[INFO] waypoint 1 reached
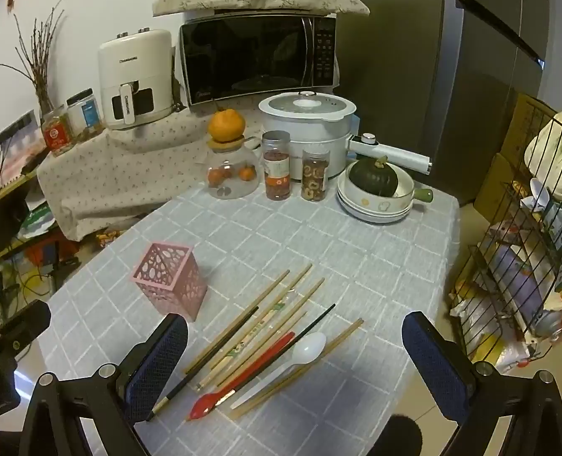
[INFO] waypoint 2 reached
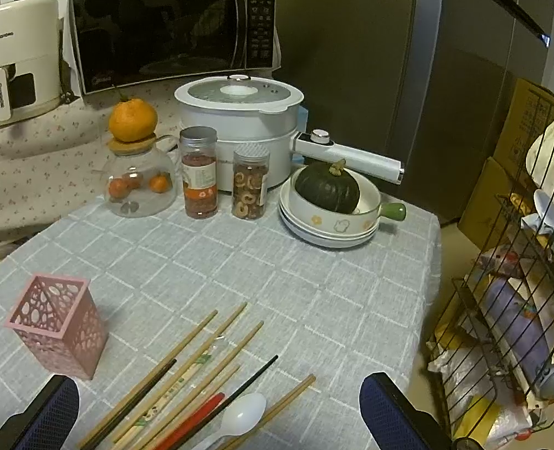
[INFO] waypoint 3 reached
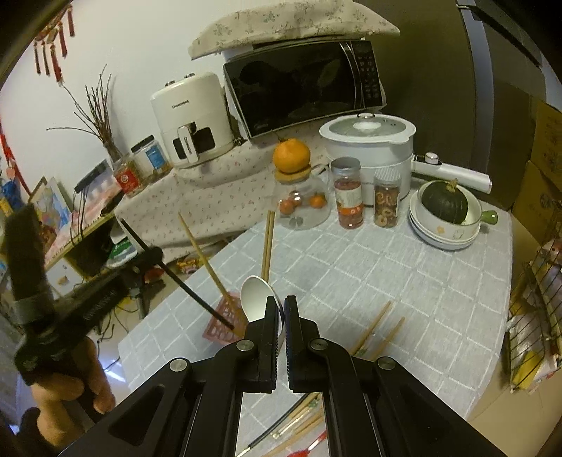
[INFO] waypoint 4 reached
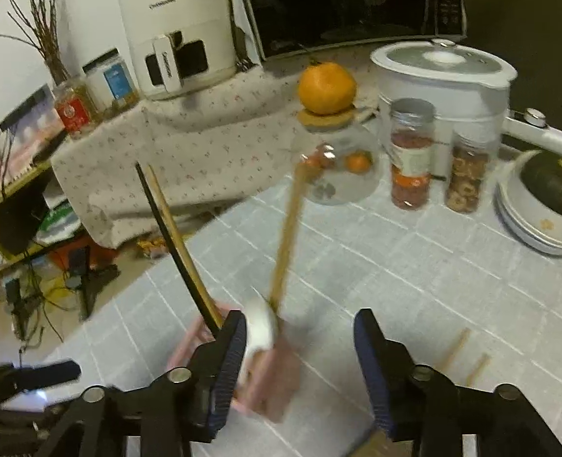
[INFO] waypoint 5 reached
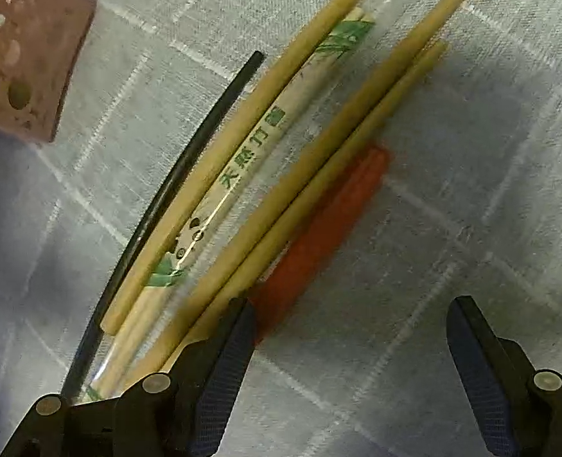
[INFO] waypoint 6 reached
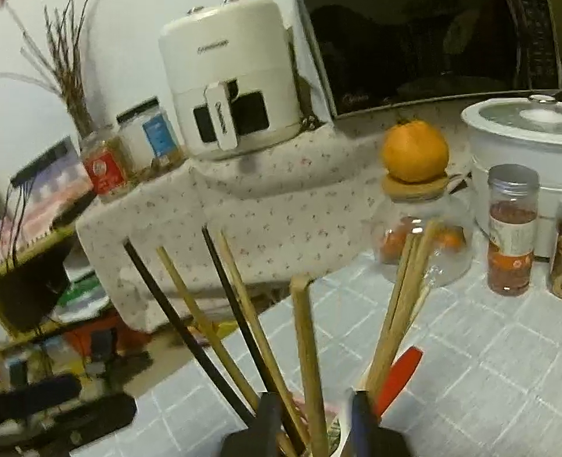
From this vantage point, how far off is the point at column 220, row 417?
~34.3cm

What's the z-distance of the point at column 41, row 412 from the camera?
~16.6cm

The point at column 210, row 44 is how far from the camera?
~55.7cm

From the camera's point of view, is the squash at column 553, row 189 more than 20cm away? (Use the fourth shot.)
Yes

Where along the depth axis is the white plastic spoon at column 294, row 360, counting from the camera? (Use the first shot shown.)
~31.4cm

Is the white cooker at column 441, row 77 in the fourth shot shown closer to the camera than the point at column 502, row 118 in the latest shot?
Yes

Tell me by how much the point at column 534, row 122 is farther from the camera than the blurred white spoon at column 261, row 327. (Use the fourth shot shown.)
~10.6cm

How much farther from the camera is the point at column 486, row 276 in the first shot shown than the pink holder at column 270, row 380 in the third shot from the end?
23.8cm

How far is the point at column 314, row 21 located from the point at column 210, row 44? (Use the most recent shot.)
~17.9cm

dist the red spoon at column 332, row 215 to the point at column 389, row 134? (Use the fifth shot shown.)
~3.2cm

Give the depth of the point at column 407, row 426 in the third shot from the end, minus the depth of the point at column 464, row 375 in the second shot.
-46.3cm

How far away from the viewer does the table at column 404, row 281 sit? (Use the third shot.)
~33.7cm

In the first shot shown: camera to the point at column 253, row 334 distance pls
~34.8cm

